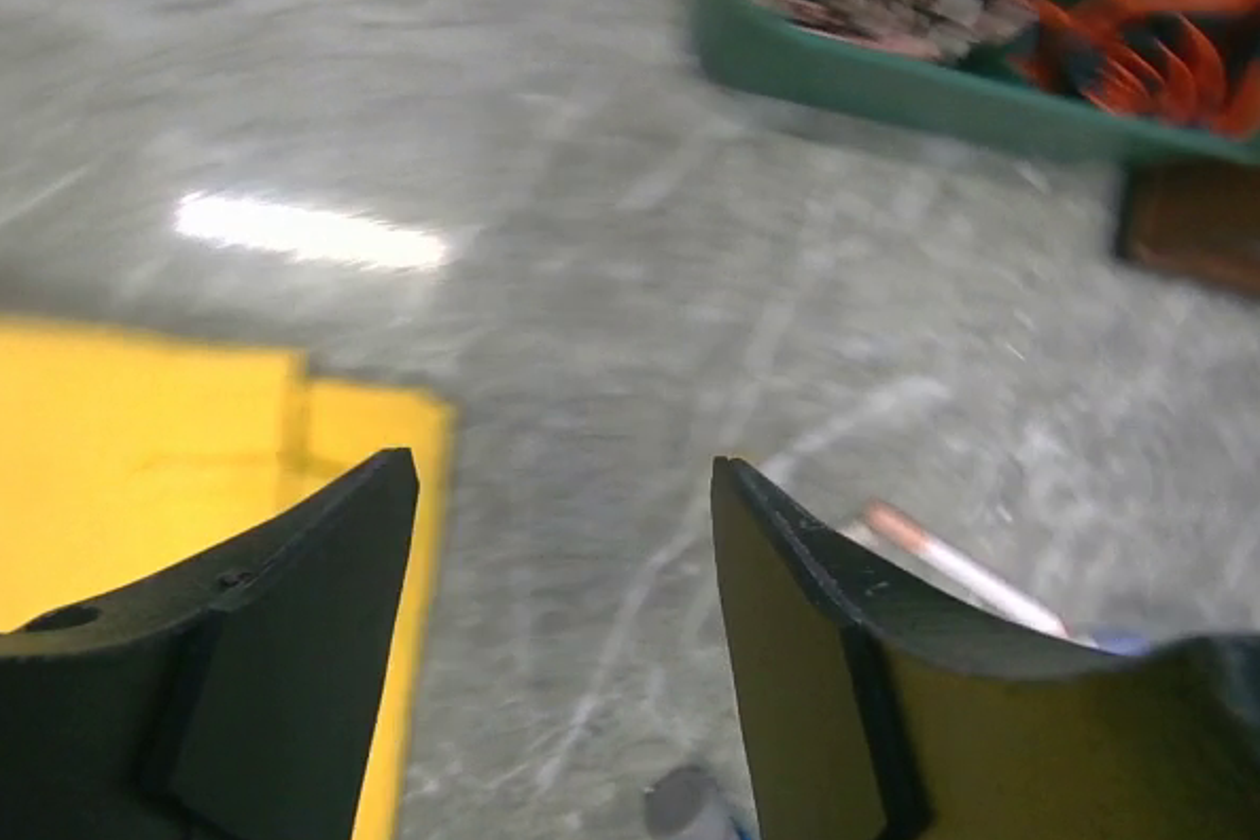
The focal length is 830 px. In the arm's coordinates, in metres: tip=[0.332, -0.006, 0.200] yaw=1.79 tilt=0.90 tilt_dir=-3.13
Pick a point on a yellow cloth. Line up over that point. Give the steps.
Yellow cloth: at (92, 457)
Going straight down, the gripper lands at: (464, 409)
Error right in the image ≈ -0.123 m
Error up in the image ≈ -0.014 m
Image right, in the arm's axes = (cos(yaw), sin(yaw)) = (cos(1.79), sin(1.79)) = (-0.217, 0.976)
Image up, in the arm's axes = (-sin(yaw), cos(yaw)) = (-0.976, -0.217)
Move = error right × image right + error up × image up = -0.123 × (-0.217, 0.976) + (-0.014) × (-0.976, -0.217) = (0.040, -0.117) m
Target = tip + move = (0.332, -0.006) + (0.040, -0.117) = (0.372, -0.123) m
Distance to move = √(0.040² + (-0.117)²) = 0.124 m
Lined up to begin with (within 0.02 m)? 0.124 ≥ 0.02, so no
